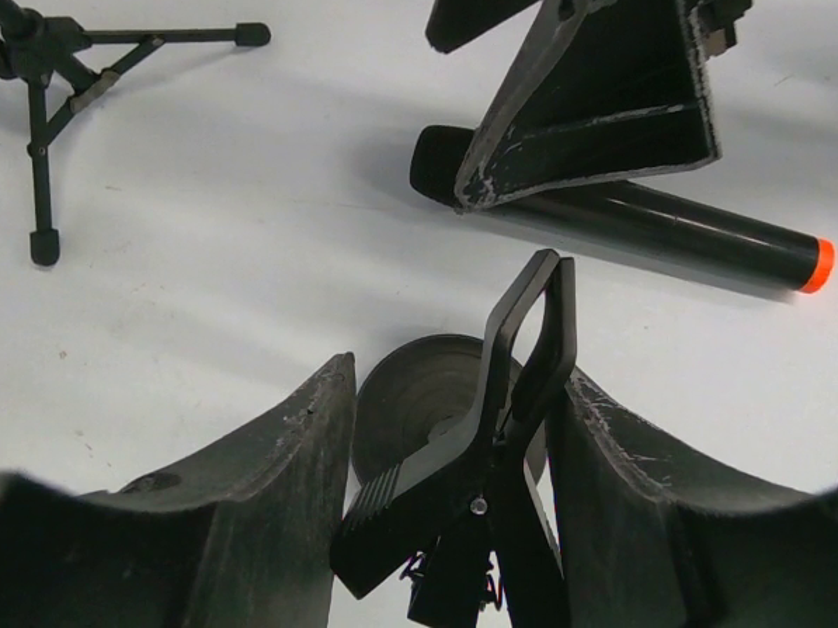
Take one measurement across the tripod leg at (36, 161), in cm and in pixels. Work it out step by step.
Actual size ≈ 10.4 cm
Edge pixels: (30, 83), (46, 266)
Apparent size = sqrt((46 - 30)^2 + (266 - 83)^2) = 184 px
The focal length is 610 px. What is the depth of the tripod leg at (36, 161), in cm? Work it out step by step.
Depth = focal length * actual size / apparent size = 610 * 10.4 / 184 = 34.5 cm
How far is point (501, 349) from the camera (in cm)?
12.2
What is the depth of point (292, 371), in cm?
35.3
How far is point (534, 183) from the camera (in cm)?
19.3
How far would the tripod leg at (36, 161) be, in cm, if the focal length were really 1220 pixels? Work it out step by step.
Depth = focal length * actual size / apparent size = 1220 * 10.4 / 184 = 69.0 cm
